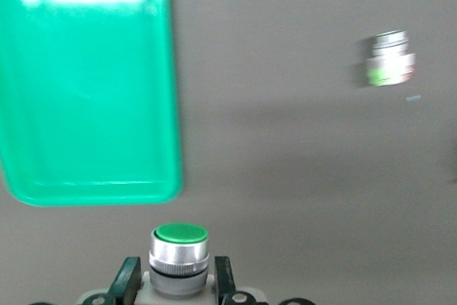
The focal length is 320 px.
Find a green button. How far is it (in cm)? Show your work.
Location: (177, 232)
Endpoints: (155, 233), (207, 233)
Size in the image = 207 − 155 = 52 px
Physical size ≈ 2.4 cm
Distance = focal length × physical size / size in the image = 320 × 2.4 / 52 = 14.8 cm
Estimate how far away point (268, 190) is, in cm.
51.0
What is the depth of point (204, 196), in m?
0.52
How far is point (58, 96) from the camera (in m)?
0.46
